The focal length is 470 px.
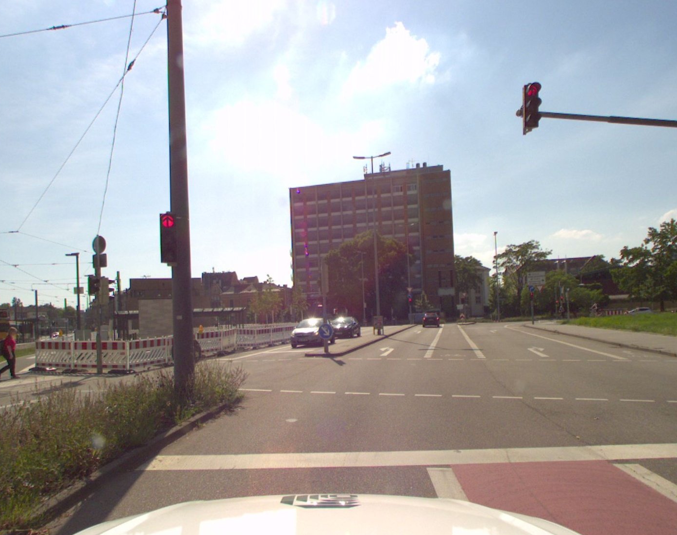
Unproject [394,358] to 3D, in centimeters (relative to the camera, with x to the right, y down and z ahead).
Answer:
(185, 311, 1602)

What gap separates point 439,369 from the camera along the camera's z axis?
1279 centimetres

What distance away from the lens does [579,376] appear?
441 inches

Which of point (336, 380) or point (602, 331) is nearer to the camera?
point (336, 380)

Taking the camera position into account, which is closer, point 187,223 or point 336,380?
point 187,223

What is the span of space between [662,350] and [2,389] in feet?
67.5

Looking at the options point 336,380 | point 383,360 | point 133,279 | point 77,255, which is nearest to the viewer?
point 336,380

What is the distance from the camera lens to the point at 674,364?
13.4 metres

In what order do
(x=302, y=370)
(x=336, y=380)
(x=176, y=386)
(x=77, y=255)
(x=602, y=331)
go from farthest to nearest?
(x=602, y=331), (x=77, y=255), (x=302, y=370), (x=336, y=380), (x=176, y=386)

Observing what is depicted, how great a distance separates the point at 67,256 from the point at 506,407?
1944 cm

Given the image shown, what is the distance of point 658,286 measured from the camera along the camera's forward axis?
78157 mm

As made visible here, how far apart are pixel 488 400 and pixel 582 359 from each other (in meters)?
8.18

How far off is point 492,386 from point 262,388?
15.9 feet

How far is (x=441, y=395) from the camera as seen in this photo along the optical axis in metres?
8.87

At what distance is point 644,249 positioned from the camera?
3202 inches

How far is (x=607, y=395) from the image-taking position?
28.0 feet

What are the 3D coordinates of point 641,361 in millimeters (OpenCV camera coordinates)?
(8841, 2762, 14172)

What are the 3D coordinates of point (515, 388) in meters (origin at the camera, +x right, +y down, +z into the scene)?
(3.52, 2.43, 9.50)

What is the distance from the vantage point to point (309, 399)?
28.1 feet

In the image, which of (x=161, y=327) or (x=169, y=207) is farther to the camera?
(x=161, y=327)

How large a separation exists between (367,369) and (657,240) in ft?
291

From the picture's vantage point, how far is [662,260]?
83178 mm

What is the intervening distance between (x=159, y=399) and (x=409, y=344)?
59.8ft
